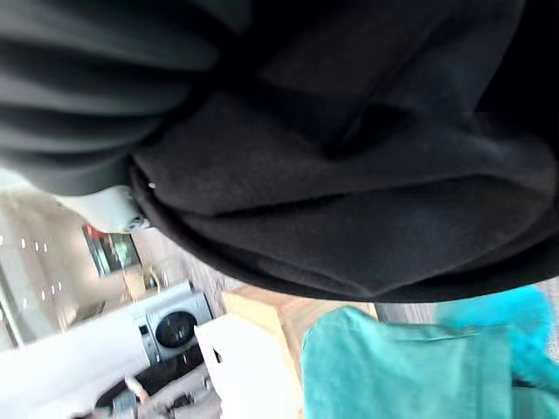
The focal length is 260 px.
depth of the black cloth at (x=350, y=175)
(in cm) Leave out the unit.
6.7
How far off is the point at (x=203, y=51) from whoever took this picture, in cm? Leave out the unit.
5.5
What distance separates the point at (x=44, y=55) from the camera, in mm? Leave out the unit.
42
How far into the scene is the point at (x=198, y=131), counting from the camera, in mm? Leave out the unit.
68
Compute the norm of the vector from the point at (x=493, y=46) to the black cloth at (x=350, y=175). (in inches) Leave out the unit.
1.9
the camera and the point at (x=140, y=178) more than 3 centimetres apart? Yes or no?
Yes.
